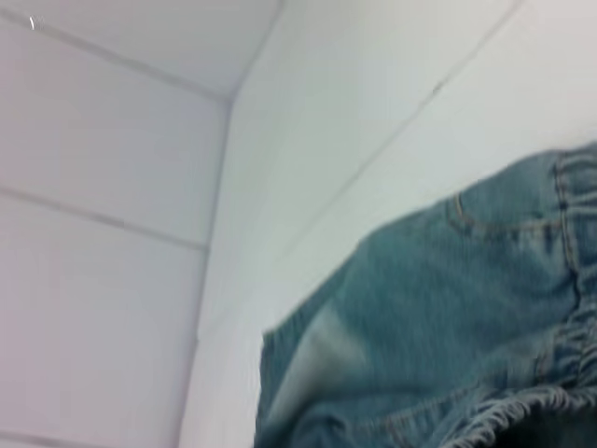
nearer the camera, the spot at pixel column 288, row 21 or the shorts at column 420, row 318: shorts at column 420, row 318
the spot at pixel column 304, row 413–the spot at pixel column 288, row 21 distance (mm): 750
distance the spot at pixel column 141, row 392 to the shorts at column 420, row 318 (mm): 711
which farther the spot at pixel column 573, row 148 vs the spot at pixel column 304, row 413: spot at pixel column 304, row 413
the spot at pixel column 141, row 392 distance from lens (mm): 954
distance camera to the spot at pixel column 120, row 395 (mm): 937
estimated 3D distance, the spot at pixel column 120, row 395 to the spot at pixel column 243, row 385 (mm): 324
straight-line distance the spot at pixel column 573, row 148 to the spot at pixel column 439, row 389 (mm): 160
